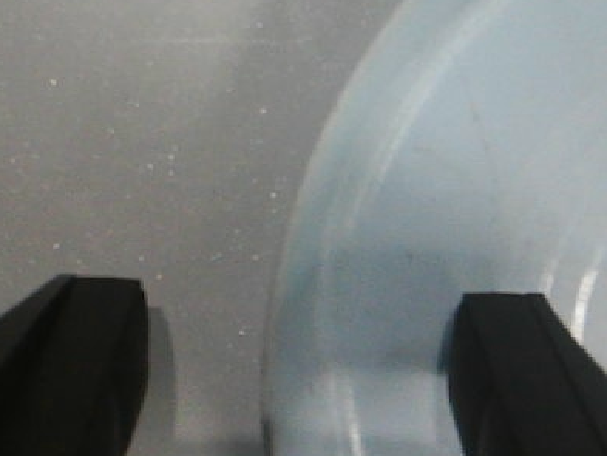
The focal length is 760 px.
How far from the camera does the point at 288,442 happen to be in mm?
137

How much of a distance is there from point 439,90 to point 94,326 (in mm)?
68

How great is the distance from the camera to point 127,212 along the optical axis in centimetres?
12.9

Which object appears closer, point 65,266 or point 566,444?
point 566,444

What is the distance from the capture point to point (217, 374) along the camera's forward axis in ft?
0.443

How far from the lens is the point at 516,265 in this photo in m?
0.134

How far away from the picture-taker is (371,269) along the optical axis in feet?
0.435

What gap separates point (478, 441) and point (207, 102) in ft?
0.221

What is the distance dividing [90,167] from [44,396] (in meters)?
0.050

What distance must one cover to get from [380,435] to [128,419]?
0.051 metres

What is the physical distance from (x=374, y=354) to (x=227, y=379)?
26 mm

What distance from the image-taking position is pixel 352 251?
132mm

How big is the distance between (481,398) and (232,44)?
6.8cm

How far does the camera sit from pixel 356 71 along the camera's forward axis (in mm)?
127

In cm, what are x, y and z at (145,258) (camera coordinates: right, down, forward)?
(-2.7, 0.5, 13.0)

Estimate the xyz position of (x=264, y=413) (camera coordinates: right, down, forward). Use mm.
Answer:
(-7, 32, 136)

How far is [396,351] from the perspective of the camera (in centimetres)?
13.6

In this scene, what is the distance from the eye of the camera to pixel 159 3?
12.3 cm

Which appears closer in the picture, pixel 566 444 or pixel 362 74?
pixel 566 444

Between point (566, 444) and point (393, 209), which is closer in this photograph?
point (566, 444)

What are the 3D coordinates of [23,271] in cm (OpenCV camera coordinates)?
(-4.7, 0.7, 12.9)
